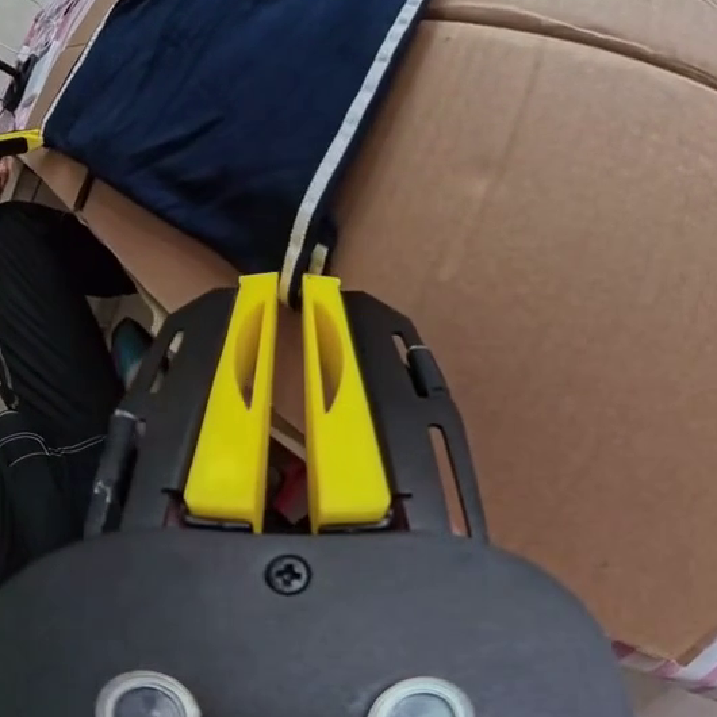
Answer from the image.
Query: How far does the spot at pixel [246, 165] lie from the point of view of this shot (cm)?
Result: around 41.5 cm
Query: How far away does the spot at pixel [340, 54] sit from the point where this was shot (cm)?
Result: around 35.7 cm
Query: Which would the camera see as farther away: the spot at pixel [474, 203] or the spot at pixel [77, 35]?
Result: the spot at pixel [77, 35]
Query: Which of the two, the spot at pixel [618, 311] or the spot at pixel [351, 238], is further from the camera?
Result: the spot at pixel [351, 238]
